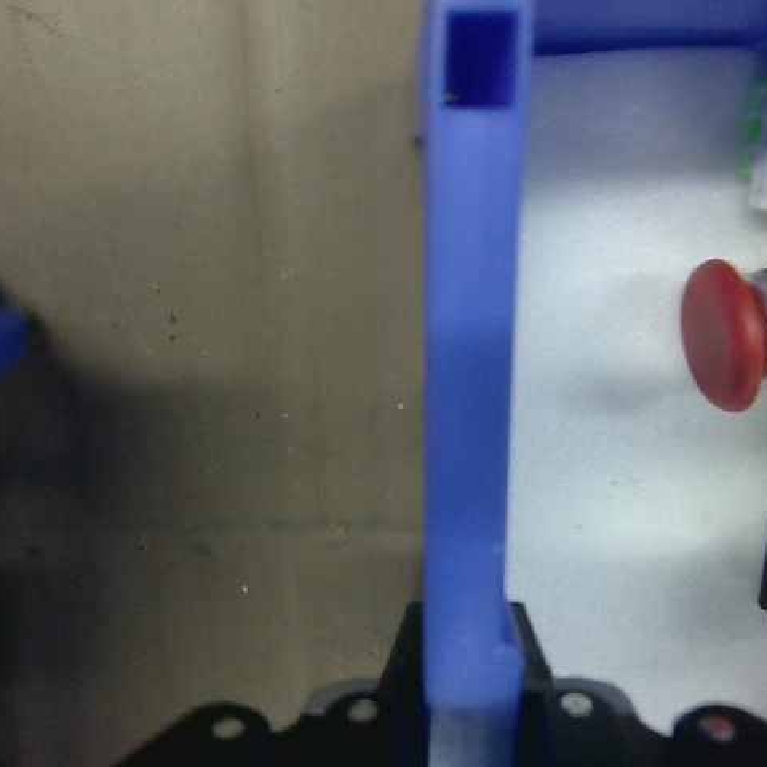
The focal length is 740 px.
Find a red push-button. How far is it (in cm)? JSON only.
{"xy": [726, 336], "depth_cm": 20.6}
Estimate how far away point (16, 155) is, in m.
0.217
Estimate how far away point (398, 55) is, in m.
0.210
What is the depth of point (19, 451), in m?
0.245
